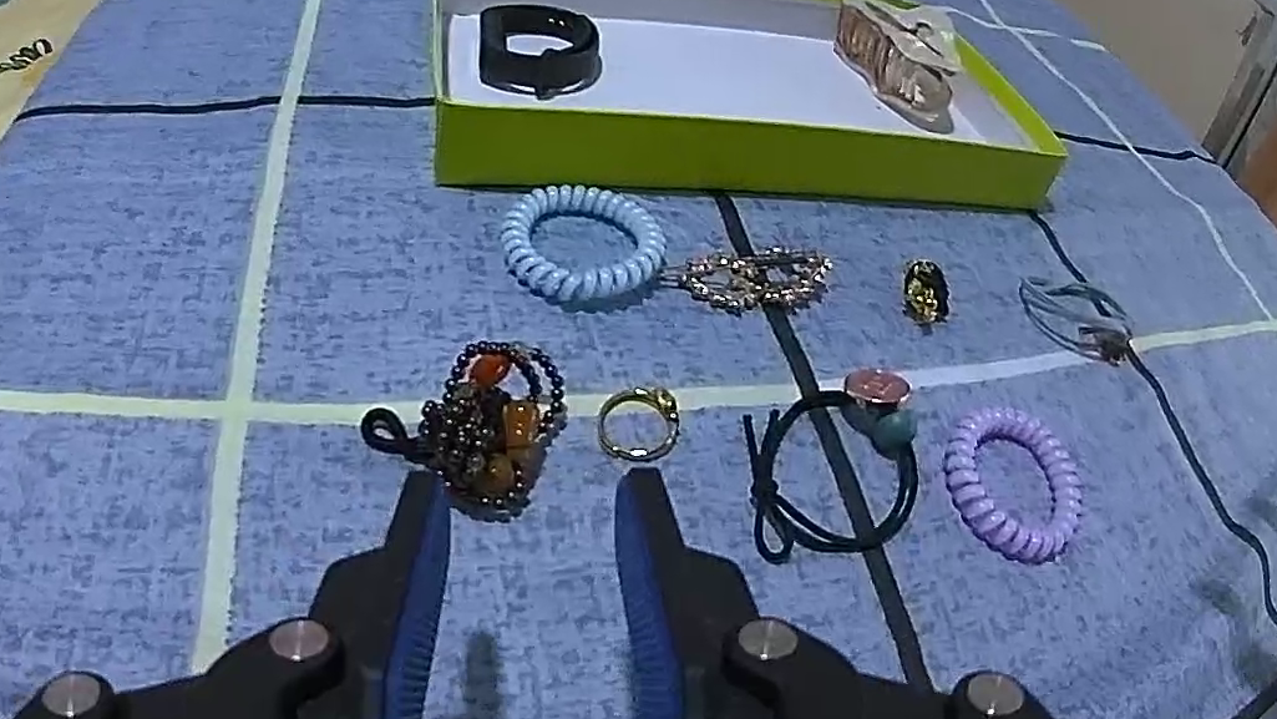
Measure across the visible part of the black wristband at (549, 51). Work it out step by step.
True span ≈ 5.0 cm
Edges: (480, 51), (598, 51)
Apparent span = 598 - 480 = 118 px
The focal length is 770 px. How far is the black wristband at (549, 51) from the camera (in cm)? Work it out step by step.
Distance from the camera = focal length * true span / apparent span = 770 * 5.0 / 118 = 32.6 cm
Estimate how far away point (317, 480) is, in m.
0.181
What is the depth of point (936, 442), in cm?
20.2
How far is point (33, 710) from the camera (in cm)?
5.8
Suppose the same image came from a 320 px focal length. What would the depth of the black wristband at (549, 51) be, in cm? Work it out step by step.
Distance from the camera = focal length * true span / apparent span = 320 * 5.0 / 118 = 13.6 cm
